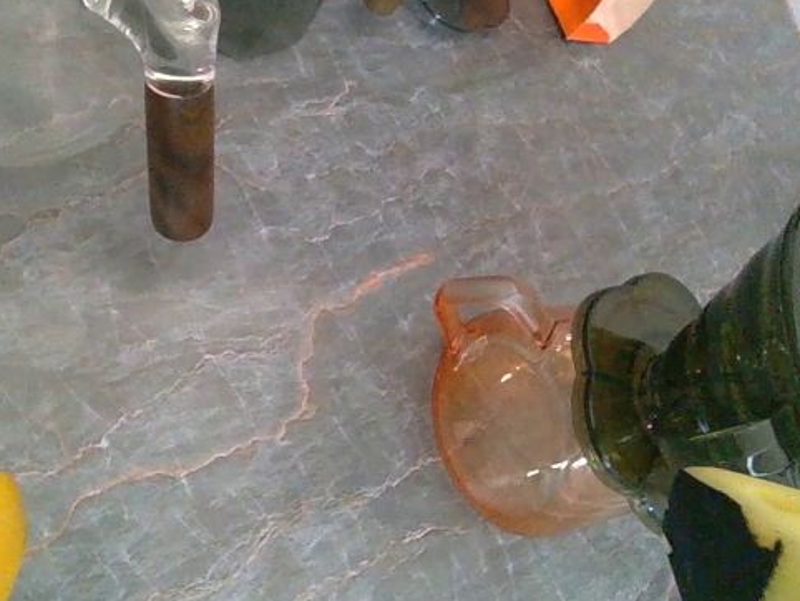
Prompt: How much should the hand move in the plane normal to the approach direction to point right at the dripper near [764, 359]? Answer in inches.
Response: 4.3 inches to the right, 0.9 inches down

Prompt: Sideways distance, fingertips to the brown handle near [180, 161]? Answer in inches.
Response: 2.0 inches to the left

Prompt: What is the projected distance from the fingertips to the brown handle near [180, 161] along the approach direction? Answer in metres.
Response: about 0.127 metres

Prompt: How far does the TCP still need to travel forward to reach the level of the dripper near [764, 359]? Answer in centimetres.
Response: about 7.2 centimetres

